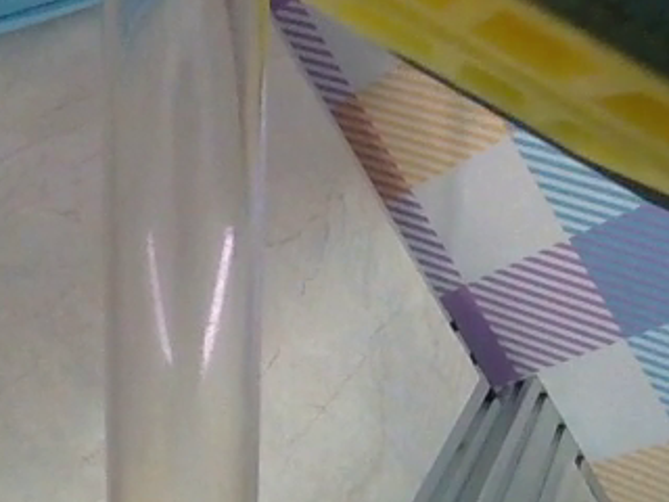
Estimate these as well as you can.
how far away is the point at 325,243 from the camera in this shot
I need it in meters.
approx. 0.50 m

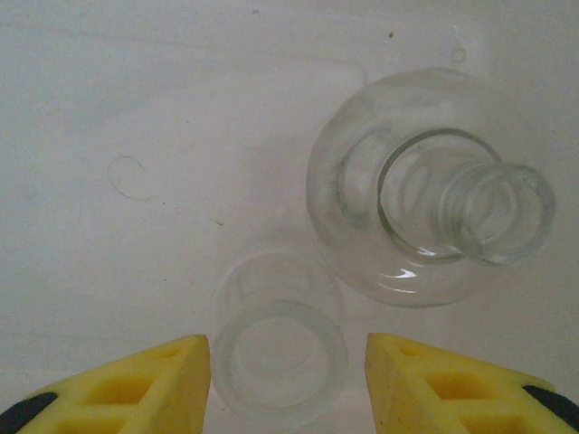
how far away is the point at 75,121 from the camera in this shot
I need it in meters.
approx. 0.15 m

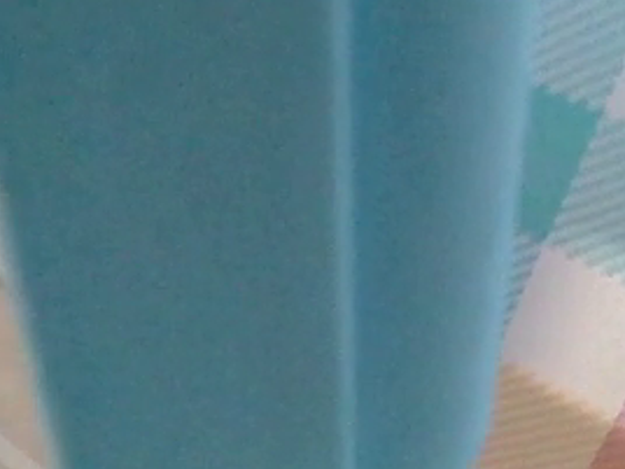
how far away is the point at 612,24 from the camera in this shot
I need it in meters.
approx. 0.53 m

